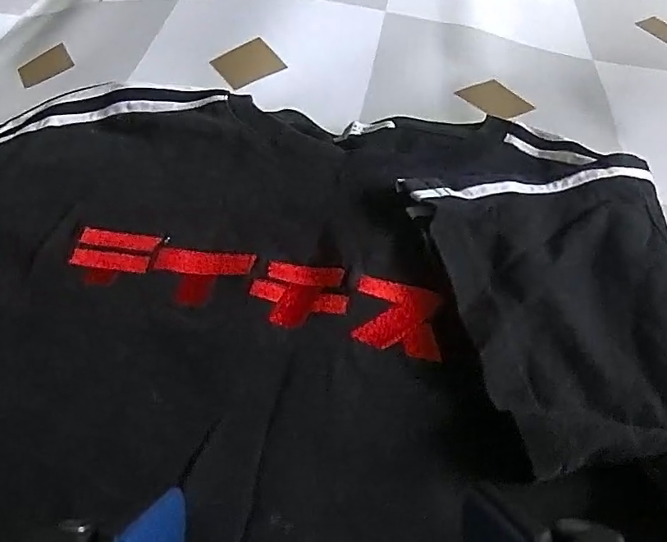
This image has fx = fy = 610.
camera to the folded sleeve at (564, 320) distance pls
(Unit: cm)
24.6
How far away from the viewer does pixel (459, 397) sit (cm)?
23.5
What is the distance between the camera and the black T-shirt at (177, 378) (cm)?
24.0
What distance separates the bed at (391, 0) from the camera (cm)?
47.0
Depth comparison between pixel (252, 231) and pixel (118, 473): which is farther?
pixel (252, 231)
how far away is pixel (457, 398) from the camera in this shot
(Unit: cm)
23.5
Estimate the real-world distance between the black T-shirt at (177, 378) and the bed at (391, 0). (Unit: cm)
37.0
